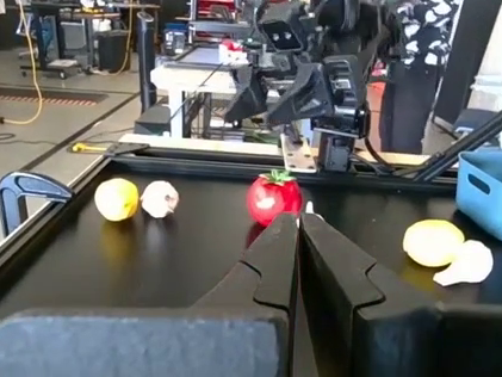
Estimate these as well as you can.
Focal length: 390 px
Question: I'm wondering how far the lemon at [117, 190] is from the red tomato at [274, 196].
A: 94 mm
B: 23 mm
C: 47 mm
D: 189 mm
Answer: D

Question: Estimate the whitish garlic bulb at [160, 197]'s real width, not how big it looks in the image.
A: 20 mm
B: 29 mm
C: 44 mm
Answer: C

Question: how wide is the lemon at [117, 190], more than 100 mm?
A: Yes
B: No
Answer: B

